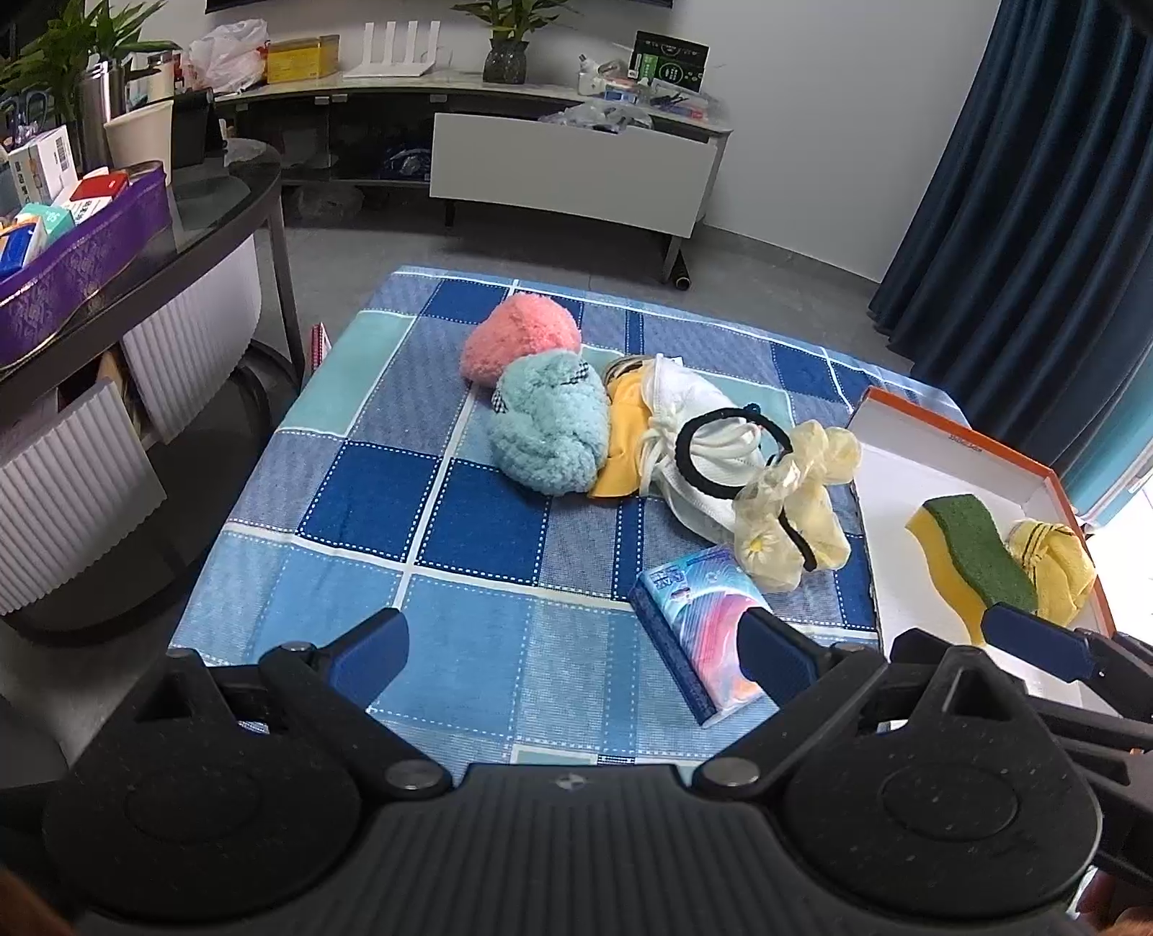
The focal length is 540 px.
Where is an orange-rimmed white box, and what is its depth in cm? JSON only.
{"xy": [959, 447], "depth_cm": 34.8}
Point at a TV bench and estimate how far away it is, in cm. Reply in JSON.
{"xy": [570, 166], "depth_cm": 99.0}
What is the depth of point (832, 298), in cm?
151.2
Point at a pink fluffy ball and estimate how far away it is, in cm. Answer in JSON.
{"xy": [521, 344], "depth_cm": 28.6}
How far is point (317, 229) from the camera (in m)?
1.241
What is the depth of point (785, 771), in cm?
6.0
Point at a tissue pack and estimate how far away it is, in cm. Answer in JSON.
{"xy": [703, 627], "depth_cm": 22.2}
